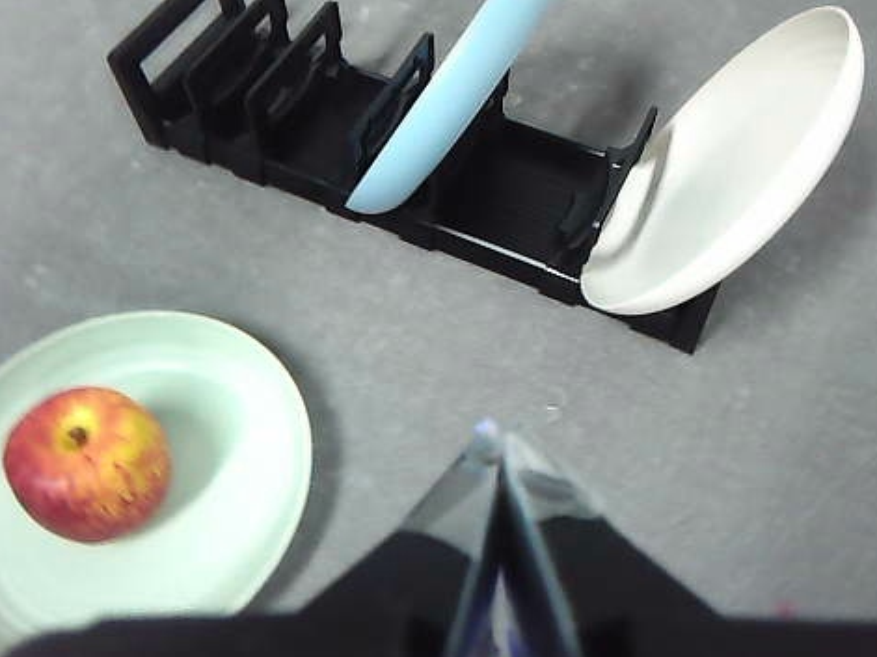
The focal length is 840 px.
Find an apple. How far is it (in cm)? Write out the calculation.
Location: (88, 464)
Opposite edges: (41, 402), (140, 526)
Apparent size = √((140 - 41)² + (526 - 402)²) = 159 px
Real size ≈ 7.6 cm
Depth = focal length · real size / apparent size = 840 · 7.6 / 159 = 40.2 cm
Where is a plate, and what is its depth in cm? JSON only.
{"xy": [229, 443], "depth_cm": 46.3}
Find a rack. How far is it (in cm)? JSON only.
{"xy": [323, 127], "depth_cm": 59.6}
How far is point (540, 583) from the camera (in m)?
0.089
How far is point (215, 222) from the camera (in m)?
0.555
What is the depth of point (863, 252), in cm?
55.0
